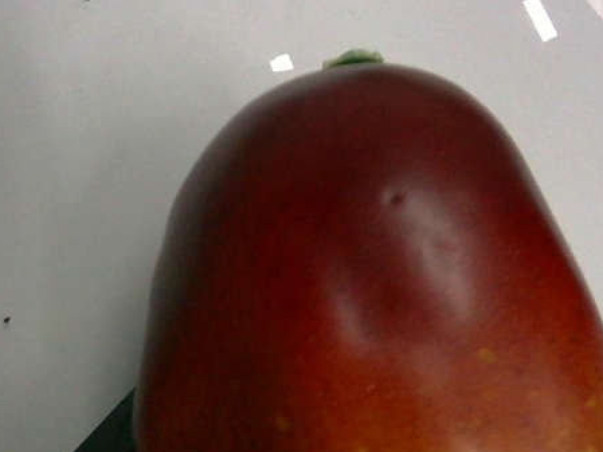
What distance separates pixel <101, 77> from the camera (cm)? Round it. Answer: Estimated at 12 cm.
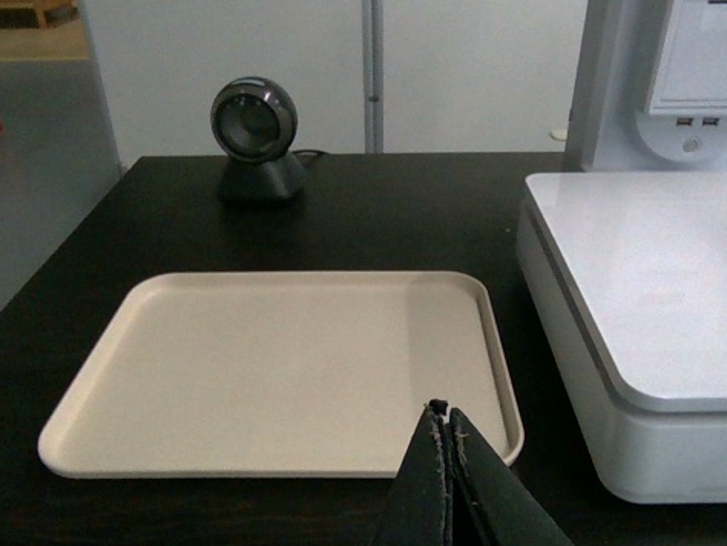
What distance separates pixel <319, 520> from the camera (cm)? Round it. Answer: Estimated at 35 cm.
